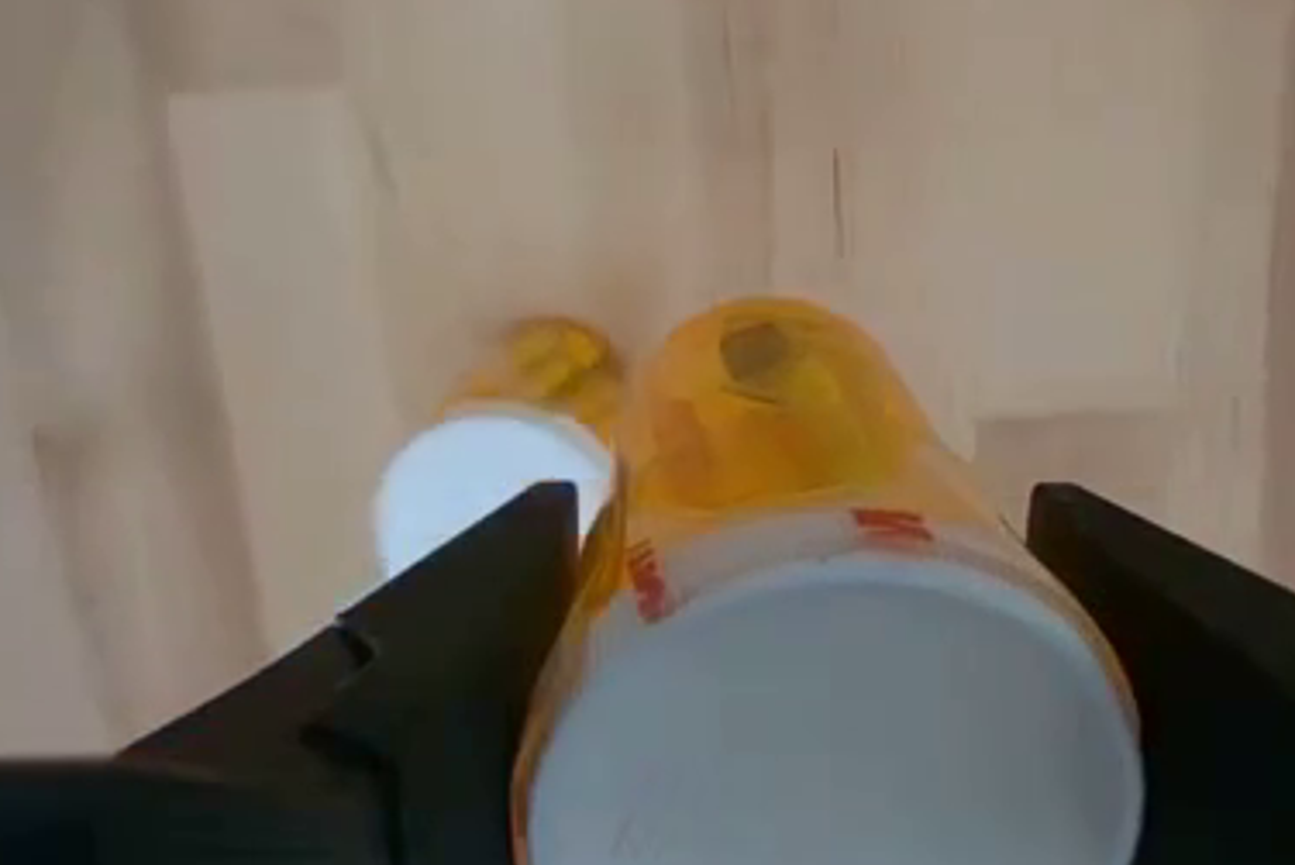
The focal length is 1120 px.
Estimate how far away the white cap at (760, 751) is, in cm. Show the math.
Physical size ≈ 4.0 cm
Edge pixels: (545, 751), (1134, 751)
Apparent size = 1134 - 545 = 589 px
Distance = focal length * physical size / apparent size = 1120 * 4.0 / 589 = 7.6 cm
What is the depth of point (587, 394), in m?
0.233
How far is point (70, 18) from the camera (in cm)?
24.0
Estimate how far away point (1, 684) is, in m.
0.295
